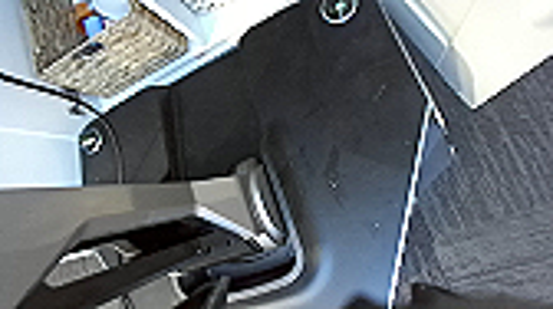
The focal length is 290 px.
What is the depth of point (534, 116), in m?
0.565
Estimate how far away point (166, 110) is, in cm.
56.3
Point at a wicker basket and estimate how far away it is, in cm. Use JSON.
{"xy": [93, 67], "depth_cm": 68.4}
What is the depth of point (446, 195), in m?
0.611
